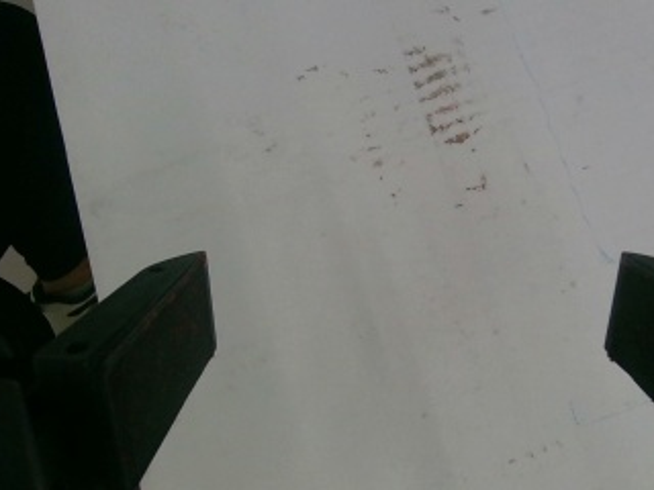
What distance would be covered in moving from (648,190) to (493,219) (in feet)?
0.347

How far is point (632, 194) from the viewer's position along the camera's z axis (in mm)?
269

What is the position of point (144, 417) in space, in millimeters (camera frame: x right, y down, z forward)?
(-28, 26, 70)

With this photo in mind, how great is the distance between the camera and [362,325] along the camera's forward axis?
0.871 feet

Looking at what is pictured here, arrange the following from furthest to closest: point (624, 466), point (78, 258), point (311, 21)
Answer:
point (78, 258)
point (311, 21)
point (624, 466)

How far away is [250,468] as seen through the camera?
10.12 inches

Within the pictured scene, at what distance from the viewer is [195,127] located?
0.950 ft

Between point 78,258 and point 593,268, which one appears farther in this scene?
point 78,258

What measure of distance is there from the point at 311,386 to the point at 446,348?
83 millimetres

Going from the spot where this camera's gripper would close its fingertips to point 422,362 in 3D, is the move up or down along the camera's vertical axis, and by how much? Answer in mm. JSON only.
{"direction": "down", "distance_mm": 64}

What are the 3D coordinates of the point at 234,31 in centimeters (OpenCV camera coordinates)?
(-6.0, -14.1, 29.8)

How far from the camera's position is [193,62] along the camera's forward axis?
11.66 inches

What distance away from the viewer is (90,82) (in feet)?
0.976

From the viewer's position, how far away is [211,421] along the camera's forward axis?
262 mm

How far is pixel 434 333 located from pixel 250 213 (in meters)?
0.134

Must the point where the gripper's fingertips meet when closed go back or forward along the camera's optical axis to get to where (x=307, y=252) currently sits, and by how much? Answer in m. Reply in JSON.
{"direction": "forward", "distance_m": 0.163}

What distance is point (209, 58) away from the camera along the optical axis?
0.971ft

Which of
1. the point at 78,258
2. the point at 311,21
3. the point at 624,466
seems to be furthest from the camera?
the point at 78,258

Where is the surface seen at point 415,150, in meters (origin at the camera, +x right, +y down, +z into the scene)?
(0.057, -0.061, 0.280)

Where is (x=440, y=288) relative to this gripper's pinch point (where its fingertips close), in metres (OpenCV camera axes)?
(0.050, 0.020, 0.155)

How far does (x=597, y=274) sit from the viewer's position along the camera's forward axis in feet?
0.862

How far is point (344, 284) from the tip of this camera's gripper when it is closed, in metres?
0.160

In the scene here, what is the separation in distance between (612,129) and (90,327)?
1.040 feet

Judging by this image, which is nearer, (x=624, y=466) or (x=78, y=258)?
(x=624, y=466)

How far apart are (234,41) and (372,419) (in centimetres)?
25.4

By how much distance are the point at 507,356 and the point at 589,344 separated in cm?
5.2

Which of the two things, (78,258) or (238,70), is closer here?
(238,70)
